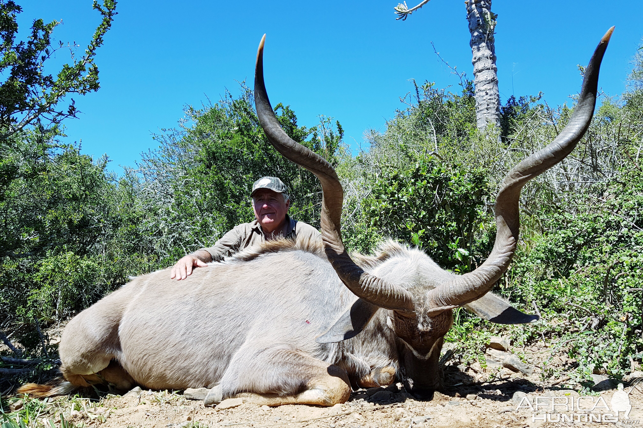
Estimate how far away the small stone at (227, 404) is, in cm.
358.2
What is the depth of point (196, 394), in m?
3.951
